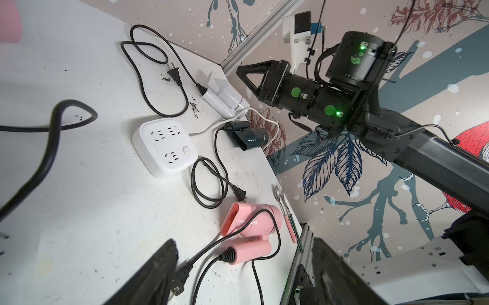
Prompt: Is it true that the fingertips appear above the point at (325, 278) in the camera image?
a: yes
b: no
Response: a

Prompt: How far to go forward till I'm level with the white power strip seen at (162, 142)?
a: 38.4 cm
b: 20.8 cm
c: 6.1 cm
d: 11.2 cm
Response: b

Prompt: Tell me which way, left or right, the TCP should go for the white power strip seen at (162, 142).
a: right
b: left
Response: b

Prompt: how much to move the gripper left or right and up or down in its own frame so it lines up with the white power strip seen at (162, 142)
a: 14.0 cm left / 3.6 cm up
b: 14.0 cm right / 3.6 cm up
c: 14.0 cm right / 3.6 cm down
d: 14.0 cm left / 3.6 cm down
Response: d

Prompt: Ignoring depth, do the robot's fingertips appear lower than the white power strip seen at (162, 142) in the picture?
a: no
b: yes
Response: b

